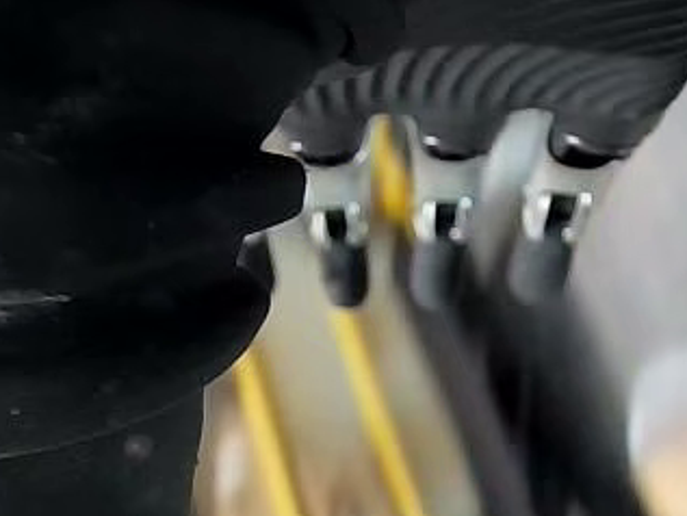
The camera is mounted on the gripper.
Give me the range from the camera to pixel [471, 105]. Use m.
Estimated at 0.107 meters.
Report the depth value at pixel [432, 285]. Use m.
Pixel [432, 285] sits about 0.205 meters away.
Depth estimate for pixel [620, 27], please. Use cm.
That's 8.9 centimeters.
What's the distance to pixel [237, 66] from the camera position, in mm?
Roughly 58 millimeters from the viewpoint.
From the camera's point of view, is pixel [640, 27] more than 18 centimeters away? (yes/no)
No.
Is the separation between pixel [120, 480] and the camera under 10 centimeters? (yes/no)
Yes.
